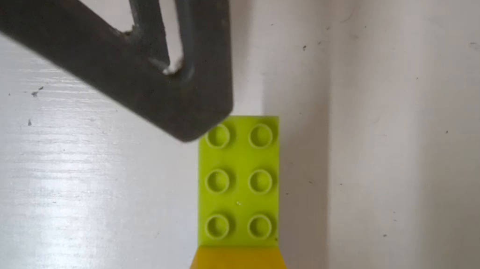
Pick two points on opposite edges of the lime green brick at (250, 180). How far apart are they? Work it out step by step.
Physical size ≈ 3.1 cm
Edges: (199, 180), (278, 181)
Size in the image = √((278 - 199)² + (181 - 180)²) = 79 px
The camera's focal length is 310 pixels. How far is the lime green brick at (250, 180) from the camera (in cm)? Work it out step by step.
Distance = focal length · physical size / size in the image = 310 · 3.1 / 79 = 12.2 cm
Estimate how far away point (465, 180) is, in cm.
19.0
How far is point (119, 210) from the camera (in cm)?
17.9
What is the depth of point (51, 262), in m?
0.177
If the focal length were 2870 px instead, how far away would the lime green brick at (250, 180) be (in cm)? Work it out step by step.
Distance = focal length · physical size / size in the image = 2870 · 3.1 / 79 = 112.6 cm
